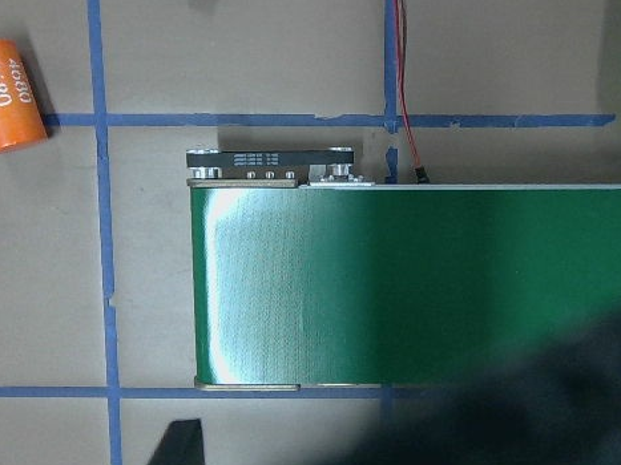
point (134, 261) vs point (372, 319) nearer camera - Point (372, 319)
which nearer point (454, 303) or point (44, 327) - Point (454, 303)
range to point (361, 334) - 459 mm
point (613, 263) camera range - 442 mm
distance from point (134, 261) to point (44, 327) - 100 mm
